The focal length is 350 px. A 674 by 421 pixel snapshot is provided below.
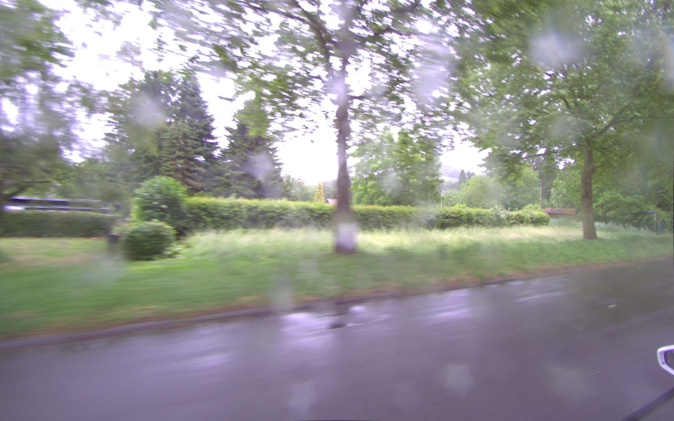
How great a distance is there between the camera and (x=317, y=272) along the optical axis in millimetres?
6764

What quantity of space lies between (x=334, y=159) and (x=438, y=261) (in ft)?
13.8

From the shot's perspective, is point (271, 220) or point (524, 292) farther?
point (271, 220)

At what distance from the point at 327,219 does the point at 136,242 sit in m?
13.5

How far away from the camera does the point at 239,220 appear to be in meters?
22.5

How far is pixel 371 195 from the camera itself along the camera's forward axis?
35.8m

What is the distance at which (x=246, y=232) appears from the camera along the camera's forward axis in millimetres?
19266

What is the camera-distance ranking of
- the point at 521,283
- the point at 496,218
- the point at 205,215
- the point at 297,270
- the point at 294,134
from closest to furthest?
the point at 297,270, the point at 521,283, the point at 294,134, the point at 205,215, the point at 496,218

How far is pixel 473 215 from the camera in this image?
1333 inches

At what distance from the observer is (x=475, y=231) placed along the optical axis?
89.9 ft

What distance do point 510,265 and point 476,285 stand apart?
7.08 feet

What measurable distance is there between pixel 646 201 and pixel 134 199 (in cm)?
6684

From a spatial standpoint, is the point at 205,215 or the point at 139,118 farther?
the point at 205,215

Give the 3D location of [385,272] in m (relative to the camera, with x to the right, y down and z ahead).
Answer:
(0.96, 1.19, 7.15)

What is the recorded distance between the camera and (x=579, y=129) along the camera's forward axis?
16.0 metres

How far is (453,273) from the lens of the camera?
7631 millimetres

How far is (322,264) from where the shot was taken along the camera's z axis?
24.6 feet

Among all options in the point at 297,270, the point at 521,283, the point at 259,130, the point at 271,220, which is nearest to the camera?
the point at 297,270

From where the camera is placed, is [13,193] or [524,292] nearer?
[524,292]

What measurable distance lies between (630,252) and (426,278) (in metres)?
9.75

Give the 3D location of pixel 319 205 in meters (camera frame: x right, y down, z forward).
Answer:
(-1.49, -0.55, 25.31)

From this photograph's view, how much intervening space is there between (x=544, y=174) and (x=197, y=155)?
34.9m

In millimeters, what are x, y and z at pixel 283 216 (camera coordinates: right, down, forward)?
(-3891, 273, 23922)
